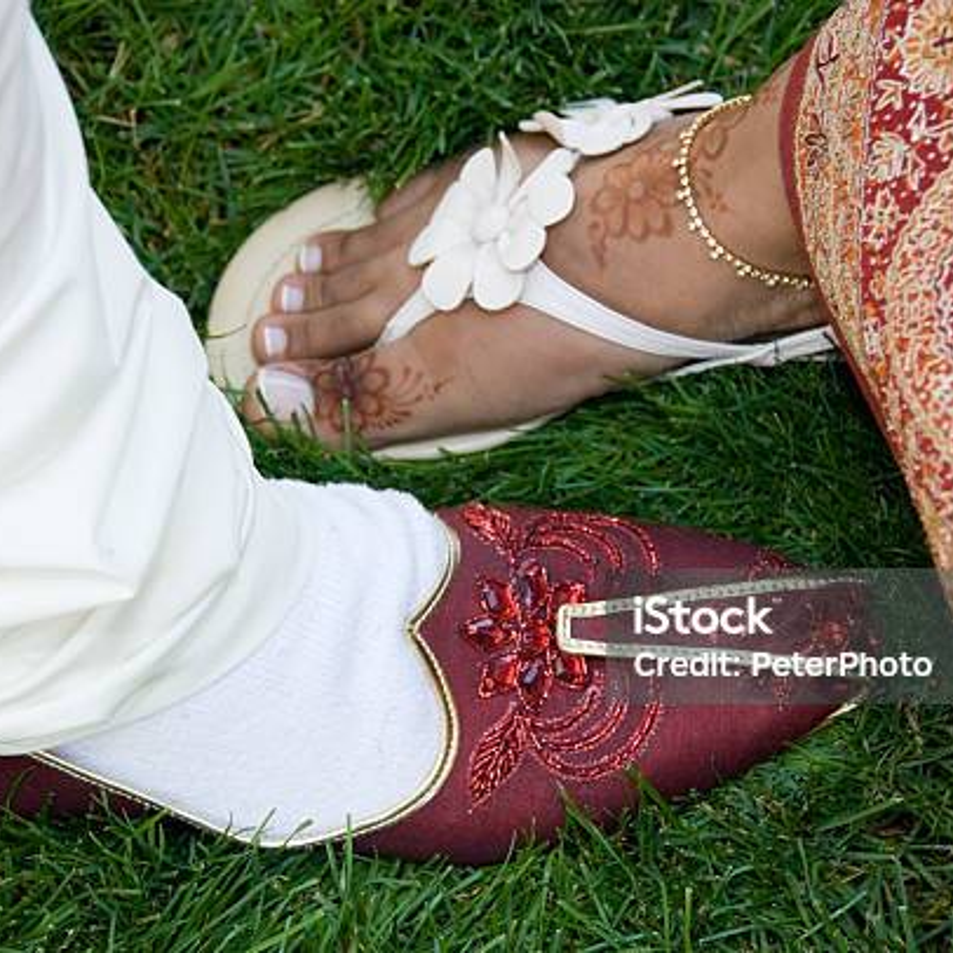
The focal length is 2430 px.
A gripper closing on the white sandal needs an opening of about 8.9 cm.
Of the two, the white sock and the white sandal, the farther is the white sandal.
